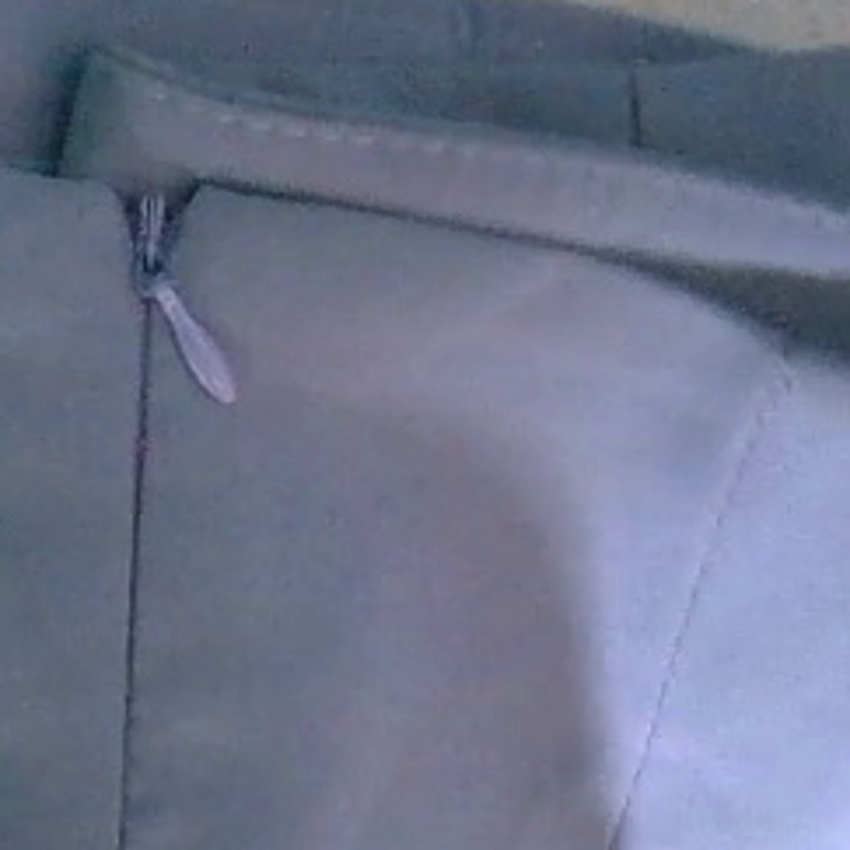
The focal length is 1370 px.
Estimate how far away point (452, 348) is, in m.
0.173
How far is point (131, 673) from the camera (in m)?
0.165
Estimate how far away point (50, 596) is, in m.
0.161
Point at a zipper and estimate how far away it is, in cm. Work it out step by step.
Pixel: (152, 211)
Opposite edges: (136, 202), (207, 392)
Size in pixels = sqrt((207 - 136)^2 + (392 - 202)^2) = 203 px
Real size: about 2.3 cm
Distance = focal length * real size / size in pixels = 1370 * 2.3 / 203 = 15.5 cm
